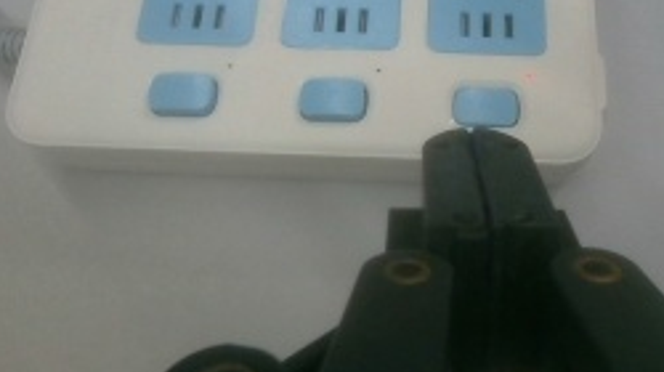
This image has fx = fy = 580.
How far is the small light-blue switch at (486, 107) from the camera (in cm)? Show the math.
Physical size ≈ 1.9 cm
Edges: (452, 105), (518, 109)
Size in pixels = √((518 - 452)² + (109 - 105)²) = 66 px
Distance from the camera = focal length × physical size / size in pixels = 580 × 1.9 / 66 = 16.7 cm
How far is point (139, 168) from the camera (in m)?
0.178
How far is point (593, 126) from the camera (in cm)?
16.1
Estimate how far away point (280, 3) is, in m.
0.171
